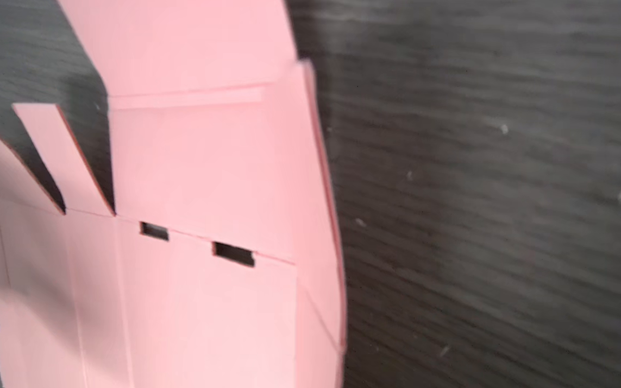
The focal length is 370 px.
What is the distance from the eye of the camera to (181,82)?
11.0cm

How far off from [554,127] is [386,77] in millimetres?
36

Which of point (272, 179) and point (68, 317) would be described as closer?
point (272, 179)

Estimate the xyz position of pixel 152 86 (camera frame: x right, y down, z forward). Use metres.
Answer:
(-0.047, -0.029, 0.117)

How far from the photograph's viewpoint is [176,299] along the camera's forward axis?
12.5cm

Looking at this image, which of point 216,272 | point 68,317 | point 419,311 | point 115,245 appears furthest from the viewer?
point 68,317

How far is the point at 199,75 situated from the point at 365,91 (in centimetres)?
4.6

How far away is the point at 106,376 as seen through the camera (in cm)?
16.1

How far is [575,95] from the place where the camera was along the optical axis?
0.07 meters

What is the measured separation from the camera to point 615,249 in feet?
0.22

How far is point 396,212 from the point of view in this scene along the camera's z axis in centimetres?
8.9

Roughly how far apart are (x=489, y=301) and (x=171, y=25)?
4.14 inches

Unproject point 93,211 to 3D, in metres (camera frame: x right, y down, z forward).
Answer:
(-0.087, 0.008, 0.150)

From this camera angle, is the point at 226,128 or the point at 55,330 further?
the point at 55,330

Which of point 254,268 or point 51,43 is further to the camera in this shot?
point 51,43

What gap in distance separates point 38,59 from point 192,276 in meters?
0.12

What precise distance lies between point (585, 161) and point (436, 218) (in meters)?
0.03

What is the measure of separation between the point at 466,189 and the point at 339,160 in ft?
0.10

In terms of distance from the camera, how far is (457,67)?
0.262 ft

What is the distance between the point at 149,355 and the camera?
13.9 centimetres

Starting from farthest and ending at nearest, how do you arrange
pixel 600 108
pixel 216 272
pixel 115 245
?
pixel 115 245, pixel 216 272, pixel 600 108

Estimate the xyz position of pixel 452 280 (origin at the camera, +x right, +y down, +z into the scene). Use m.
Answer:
(0.033, 0.019, 0.083)

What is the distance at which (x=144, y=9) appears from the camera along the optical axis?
112 mm
